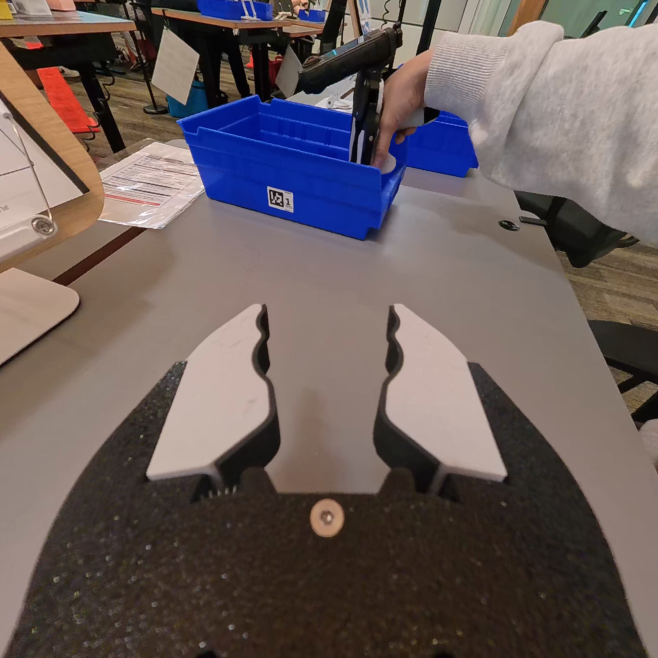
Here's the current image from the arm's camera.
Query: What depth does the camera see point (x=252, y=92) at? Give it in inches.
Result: I'd estimate 132.5 in.
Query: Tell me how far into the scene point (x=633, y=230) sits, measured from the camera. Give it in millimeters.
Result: I'd say 300 mm.
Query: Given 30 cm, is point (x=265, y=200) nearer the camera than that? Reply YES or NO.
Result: NO
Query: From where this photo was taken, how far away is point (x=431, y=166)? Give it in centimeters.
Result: 68.3 cm or so.
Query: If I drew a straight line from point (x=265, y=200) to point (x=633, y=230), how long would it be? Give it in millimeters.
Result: Straight line: 449 mm.
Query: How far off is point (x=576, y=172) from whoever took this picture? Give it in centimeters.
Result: Estimated at 29.7 cm.
